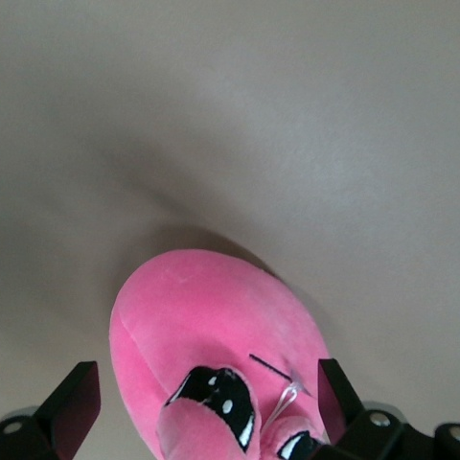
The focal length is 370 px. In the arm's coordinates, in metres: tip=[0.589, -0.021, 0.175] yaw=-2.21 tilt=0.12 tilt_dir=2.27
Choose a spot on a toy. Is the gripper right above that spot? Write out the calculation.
Toy: pixel (212, 325)
Spot straight below the gripper: (217, 304)
Offset right in the image ~ -0.003 m
Offset up in the image ~ -0.008 m
Image right, in the arm's axes = (cos(yaw), sin(yaw)) = (cos(-2.21), sin(-2.21)) = (-0.597, -0.803)
Image up, in the arm's axes = (-sin(yaw), cos(yaw)) = (0.803, -0.597)
Move = offset right * image right + offset up * image up = -0.003 * (-0.597, -0.803) + (-0.008) * (0.803, -0.597) = (-0.005, 0.007) m
Target = tip + move = (0.589, -0.021) + (-0.005, 0.007) = (0.584, -0.014) m
Length of the move = sqrt((-0.005)**2 + 0.007**2) = 0.009 m
Lined up (within 0.02 m)? 0.009 < 0.02, so yes
